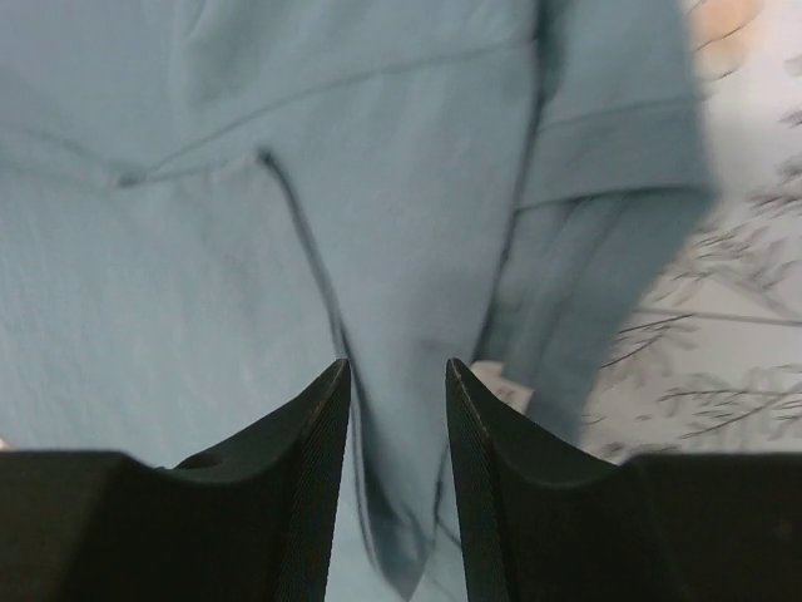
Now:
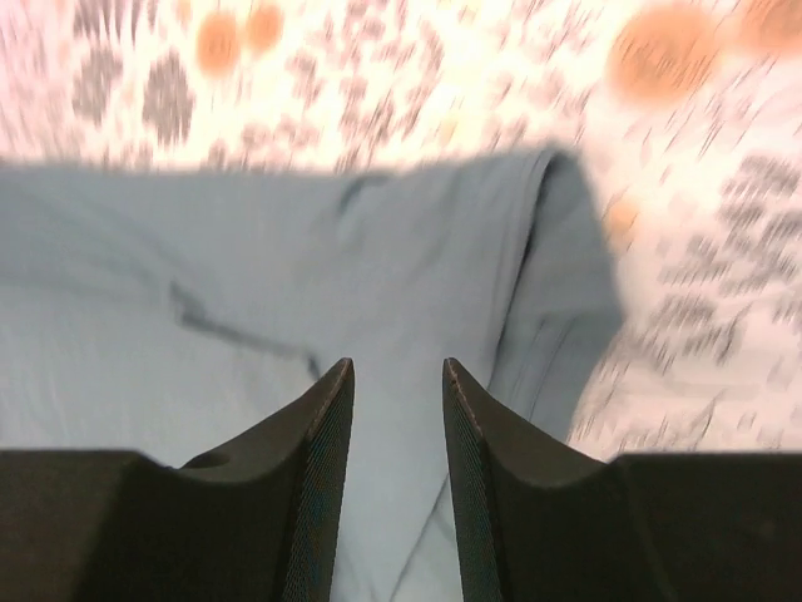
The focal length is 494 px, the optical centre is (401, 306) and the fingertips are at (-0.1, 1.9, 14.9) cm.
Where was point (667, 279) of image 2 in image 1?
[797, 122]
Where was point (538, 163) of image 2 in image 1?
out of view
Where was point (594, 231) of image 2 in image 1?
[675, 29]
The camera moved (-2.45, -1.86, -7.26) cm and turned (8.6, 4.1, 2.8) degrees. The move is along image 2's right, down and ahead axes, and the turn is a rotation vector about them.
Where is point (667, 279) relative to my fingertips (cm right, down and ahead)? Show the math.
Same point in image 1: (797, 122)
Lens distortion: small
Corrected for the turn = (797, 122) rotated by (-8.6, -4.1, -2.8) degrees = (720, 193)
Shift in y = 193 - 279 = -86 px
Pixels from centre = 193 - 306 = -113 px
Depth = (focal length * move down - pixels from centre * move ahead) / shift = (494 * (-1.86) - (-113) * (-7.26)) / (-86) = (-918.84 - 820.38) / (-86) = -1739.22 / (-86) = 20.2 cm
Right of the camera = (x - centre x) * depth / focal length = (667 - 401) * 20.2 / 494 = 10.9 cm
Down from the camera = (y - centre y) * depth / focal length = (279 - 306) * 20.2 / 494 = -1.1 cm
Offset = (right, down, depth) - fingertips = (10.9, -1.1, 20.2) - (-0.1, 1.9, 14.9) = (11.0, -3.0, 5.3) cm
Between the fingers? no
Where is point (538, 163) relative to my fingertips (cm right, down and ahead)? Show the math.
Same point in image 1: out of view, so can't triangulate
Depth ~ 22.5 cm
Right of the camera = (x - centre x) * depth / focal length = (538 - 401) * 22.5 / 494 = 6.2 cm
Down from the camera = (y - centre y) * depth / focal length = (163 - 306) * 22.5 / 494 = -6.5 cm
Offset = (right, down, depth) - fingertips = (6.2, -6.5, 22.5) - (-0.1, 1.9, 14.9) = (6.3, -8.4, 7.6) cm
Between the fingers? no
